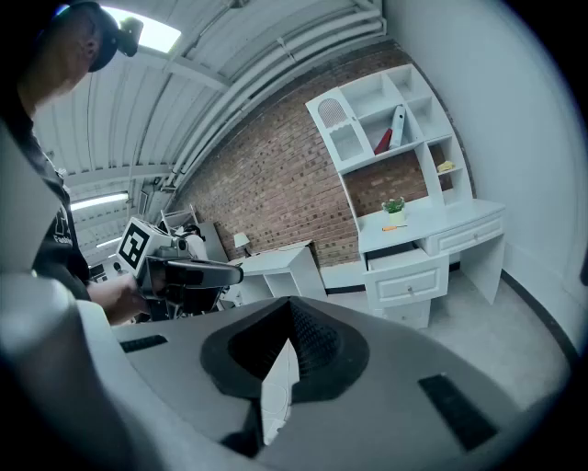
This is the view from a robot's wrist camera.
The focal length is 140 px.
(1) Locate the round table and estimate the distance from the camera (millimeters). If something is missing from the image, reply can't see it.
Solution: can't see it
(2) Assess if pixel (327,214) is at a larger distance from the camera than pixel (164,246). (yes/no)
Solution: Yes.
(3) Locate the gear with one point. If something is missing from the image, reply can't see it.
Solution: can't see it
